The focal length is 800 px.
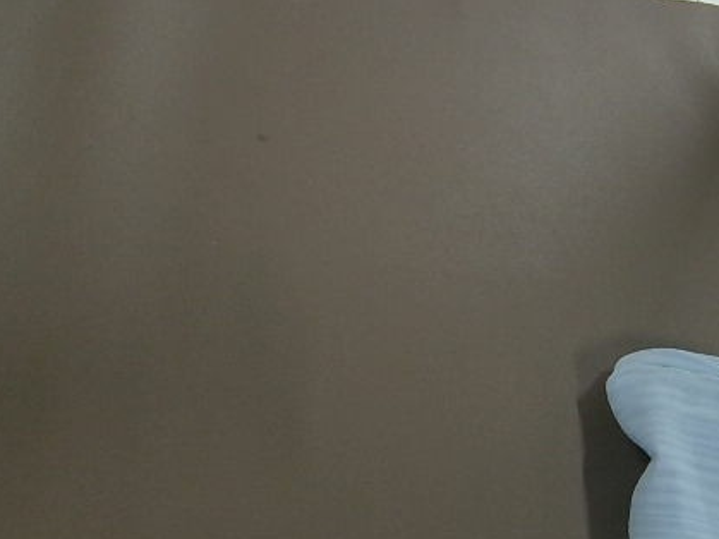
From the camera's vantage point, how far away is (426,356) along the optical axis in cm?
29.5

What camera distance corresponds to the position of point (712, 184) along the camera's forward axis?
0.350m

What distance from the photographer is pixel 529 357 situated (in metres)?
0.302

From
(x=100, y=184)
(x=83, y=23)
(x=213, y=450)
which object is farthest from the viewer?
(x=83, y=23)

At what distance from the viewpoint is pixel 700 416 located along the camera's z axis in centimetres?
30.2

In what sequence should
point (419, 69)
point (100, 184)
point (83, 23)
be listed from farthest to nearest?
point (419, 69) → point (83, 23) → point (100, 184)

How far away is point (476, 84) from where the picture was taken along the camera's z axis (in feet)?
1.146

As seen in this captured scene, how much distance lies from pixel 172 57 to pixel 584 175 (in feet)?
0.582

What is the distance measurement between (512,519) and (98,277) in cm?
16.7

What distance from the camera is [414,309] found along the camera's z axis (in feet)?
0.989

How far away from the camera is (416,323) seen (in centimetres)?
29.9

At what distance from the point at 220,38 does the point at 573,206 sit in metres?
0.163

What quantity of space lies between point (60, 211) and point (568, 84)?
22.0 cm

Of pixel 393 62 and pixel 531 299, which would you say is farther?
pixel 393 62

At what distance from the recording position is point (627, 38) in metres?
0.377

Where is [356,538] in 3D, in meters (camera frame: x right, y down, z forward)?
(-0.001, 0.089, 0.265)

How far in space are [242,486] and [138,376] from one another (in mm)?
51

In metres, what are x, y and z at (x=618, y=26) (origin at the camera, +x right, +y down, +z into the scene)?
(0.125, -0.118, 0.378)

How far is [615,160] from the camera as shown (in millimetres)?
346

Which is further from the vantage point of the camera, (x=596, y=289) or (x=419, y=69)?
(x=419, y=69)

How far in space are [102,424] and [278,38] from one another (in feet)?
0.563

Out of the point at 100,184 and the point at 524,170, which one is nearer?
the point at 100,184

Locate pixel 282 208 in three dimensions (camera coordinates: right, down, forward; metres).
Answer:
(-0.029, -0.023, 0.309)
